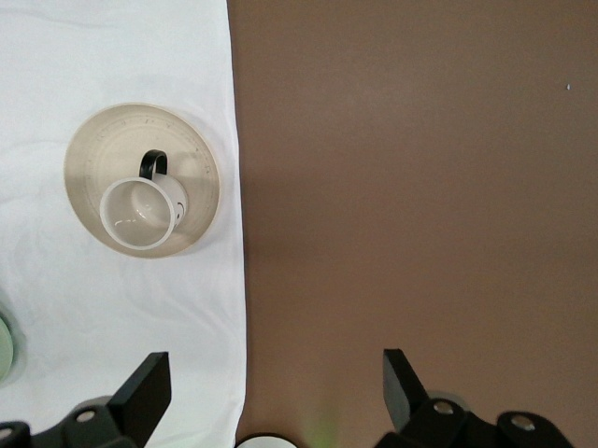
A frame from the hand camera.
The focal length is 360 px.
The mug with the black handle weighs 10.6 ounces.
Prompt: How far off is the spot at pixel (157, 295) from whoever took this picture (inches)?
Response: 23.1 in

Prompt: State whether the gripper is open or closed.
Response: It is open.

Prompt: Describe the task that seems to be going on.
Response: A robot seems to be handling tableware, perhaps placing a mug on a plate or picking it up.

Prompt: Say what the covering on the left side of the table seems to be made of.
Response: It seems to be made of white fabric.

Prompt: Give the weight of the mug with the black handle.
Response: 10.6 ounces

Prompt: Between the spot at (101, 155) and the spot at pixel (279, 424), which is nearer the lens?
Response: the spot at (101, 155)

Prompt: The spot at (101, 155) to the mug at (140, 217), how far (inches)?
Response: 4.2 in

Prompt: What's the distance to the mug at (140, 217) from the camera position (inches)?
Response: 21.8 in

